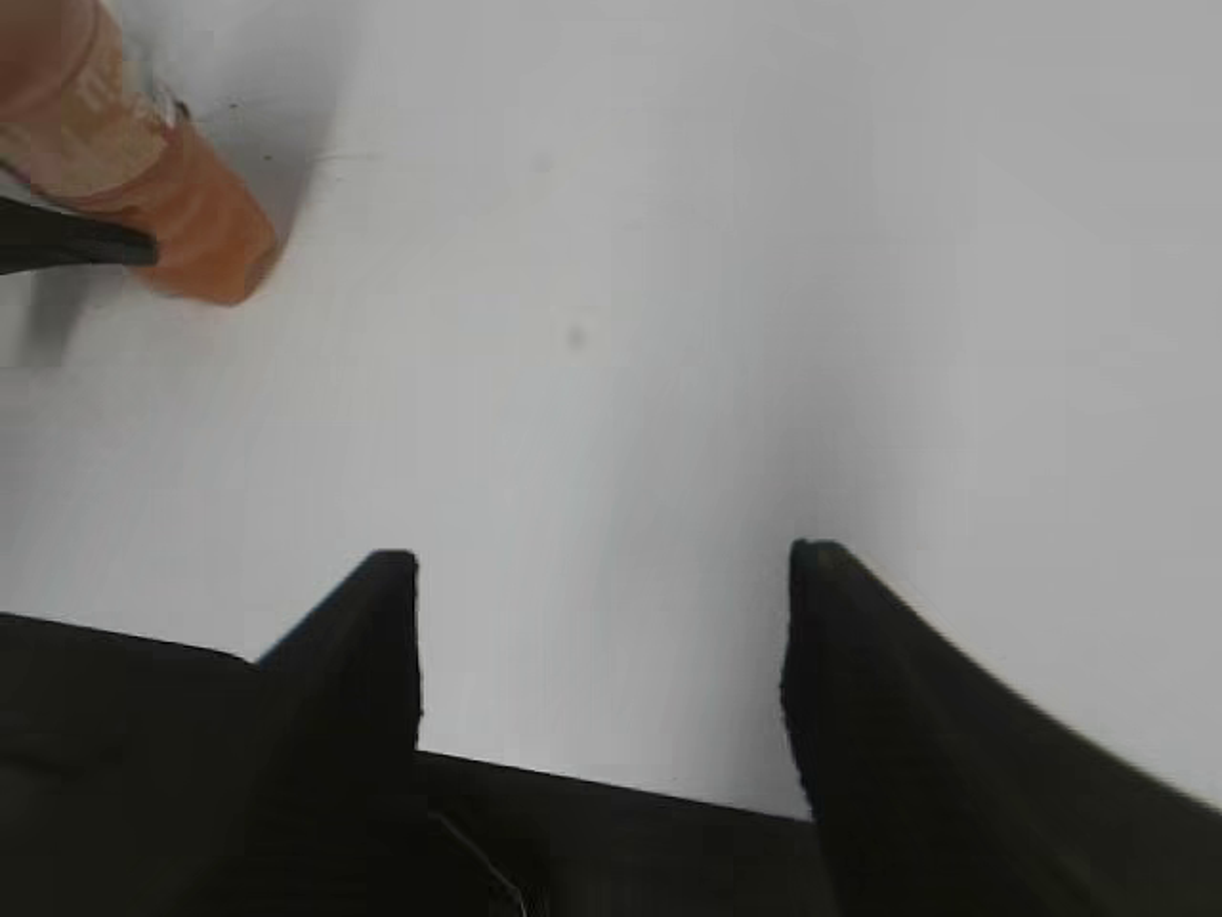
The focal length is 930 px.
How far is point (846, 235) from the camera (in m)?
0.447
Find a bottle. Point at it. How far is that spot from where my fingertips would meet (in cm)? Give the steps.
Where the fingertips would meet: pixel (606, 620), depth ≈ 12.1 cm
Bottle: pixel (96, 134), depth ≈ 30.1 cm
Ahead = object depth - fingertip depth = 30.1 - 12.1 = 18.0 cm
Right of the fingertips ≈ -16.4 cm
Down from the fingertips ≈ -11.7 cm
Total distance = √(ahead² + right² + down²) = √(18.0² + (-16.4)² + (-11.7)²) = 27.0 cm
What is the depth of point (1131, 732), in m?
0.389
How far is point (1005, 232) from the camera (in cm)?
44.8
